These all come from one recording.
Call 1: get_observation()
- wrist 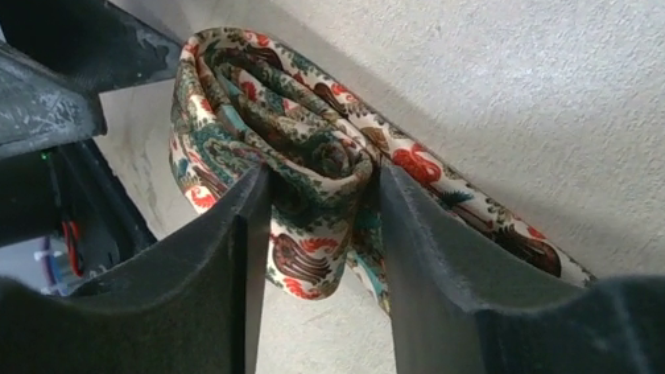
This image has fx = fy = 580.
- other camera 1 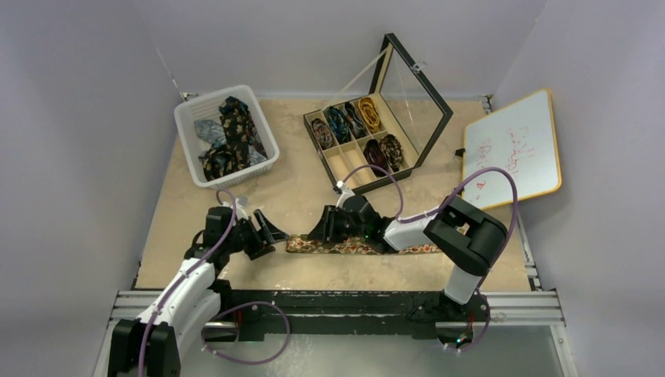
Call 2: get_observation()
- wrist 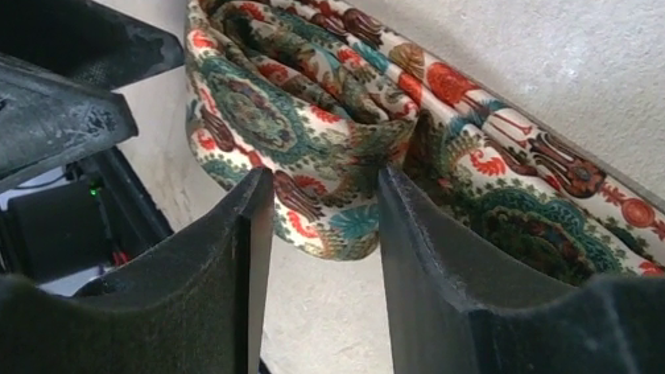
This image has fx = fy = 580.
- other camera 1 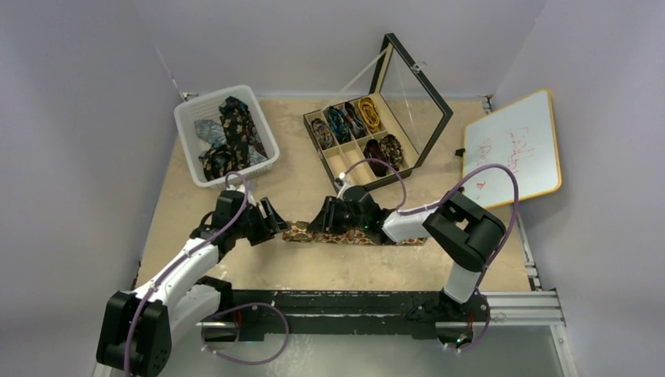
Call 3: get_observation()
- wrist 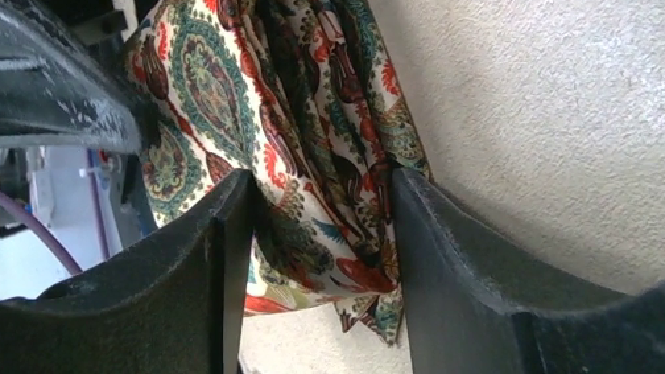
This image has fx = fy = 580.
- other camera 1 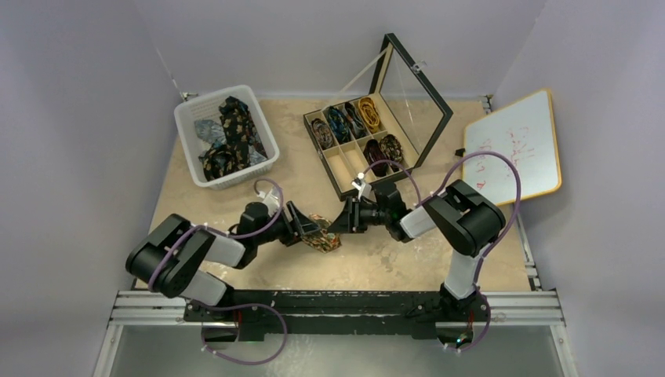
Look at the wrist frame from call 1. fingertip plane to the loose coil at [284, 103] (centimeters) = 3.1
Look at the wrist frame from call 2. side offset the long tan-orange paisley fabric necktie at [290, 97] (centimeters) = 0.9 left
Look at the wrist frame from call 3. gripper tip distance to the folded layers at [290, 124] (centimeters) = 2.4
